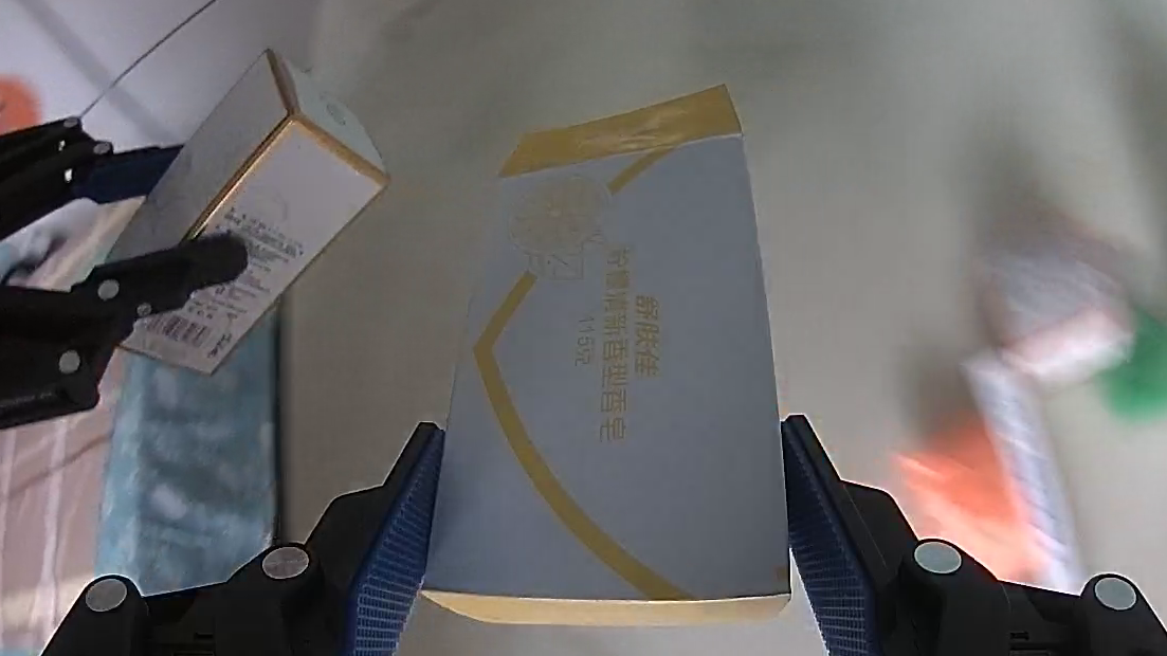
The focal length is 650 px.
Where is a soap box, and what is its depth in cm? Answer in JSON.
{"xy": [611, 483], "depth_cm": 9.4}
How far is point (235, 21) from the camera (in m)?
1.558
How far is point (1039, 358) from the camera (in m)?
0.206
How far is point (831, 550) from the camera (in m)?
0.082
